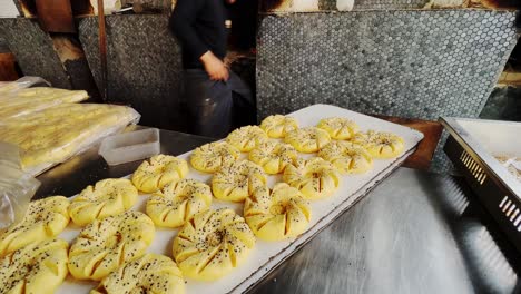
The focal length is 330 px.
how long is the thing, the golden baked bun at (109,244)
(Unit: millimetres) Return JSON. Answer: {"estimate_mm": 115}
